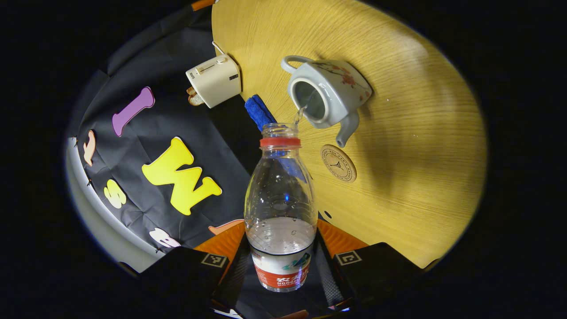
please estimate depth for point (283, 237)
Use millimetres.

The camera is 87 millimetres from point (283, 237).

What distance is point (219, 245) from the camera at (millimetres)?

Looks like 84 millimetres.

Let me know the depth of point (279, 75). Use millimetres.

Somewhere near 224 millimetres.

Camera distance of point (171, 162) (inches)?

18.9 inches, roughly.

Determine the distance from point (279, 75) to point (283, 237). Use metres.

I'd say 0.284 metres.

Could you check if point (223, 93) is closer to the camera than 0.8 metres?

Yes.

